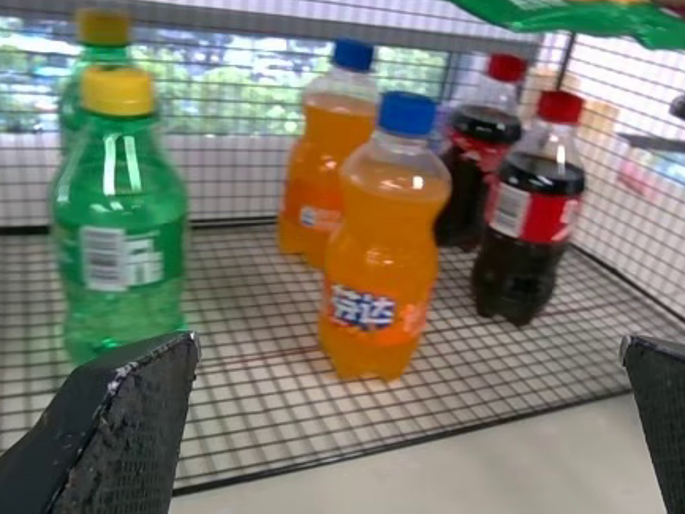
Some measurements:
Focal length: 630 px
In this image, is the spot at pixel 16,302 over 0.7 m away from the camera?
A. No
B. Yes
A

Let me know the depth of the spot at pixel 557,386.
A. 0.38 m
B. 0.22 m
A

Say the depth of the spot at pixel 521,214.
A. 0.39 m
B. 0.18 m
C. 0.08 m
A

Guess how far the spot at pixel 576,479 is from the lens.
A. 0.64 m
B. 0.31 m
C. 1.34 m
B

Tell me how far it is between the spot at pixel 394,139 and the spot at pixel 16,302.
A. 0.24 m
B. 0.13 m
A

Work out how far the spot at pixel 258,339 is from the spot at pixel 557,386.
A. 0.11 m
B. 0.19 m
B

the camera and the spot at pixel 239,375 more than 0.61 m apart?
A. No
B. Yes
A

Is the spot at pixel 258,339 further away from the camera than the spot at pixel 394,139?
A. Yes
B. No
A

